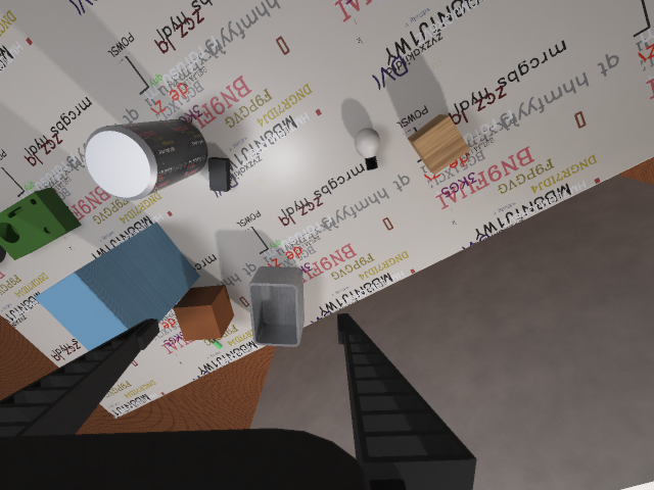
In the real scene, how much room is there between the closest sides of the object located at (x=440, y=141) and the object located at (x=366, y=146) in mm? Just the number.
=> 32
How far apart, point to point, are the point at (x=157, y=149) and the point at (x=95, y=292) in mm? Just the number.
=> 151
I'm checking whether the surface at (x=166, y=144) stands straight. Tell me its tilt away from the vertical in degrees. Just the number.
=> 0
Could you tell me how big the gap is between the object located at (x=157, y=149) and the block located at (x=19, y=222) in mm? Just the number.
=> 155
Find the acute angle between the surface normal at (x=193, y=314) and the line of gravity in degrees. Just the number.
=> 0
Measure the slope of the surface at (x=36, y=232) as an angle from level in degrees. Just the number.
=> 0
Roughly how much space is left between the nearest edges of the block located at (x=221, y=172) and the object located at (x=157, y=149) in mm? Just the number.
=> 4
